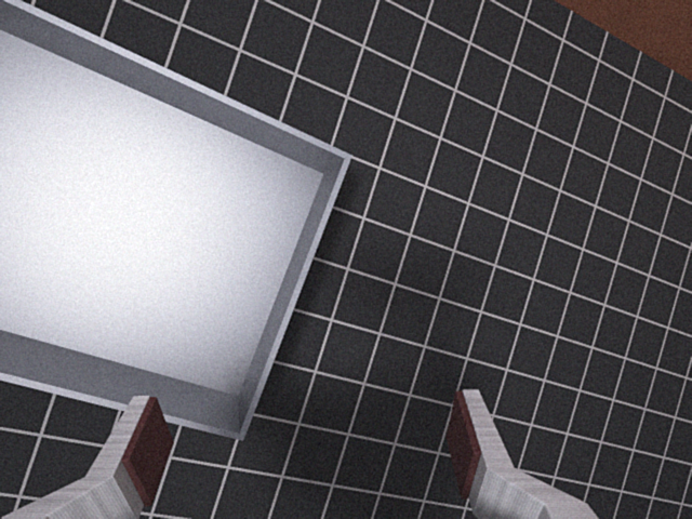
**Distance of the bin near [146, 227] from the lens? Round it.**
25 centimeters

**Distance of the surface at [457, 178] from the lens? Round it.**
30 centimeters

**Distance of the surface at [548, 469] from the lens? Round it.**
34 centimeters

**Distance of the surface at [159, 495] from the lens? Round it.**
26 centimeters

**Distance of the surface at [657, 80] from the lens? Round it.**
35 centimeters

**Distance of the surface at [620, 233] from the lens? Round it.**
34 centimeters

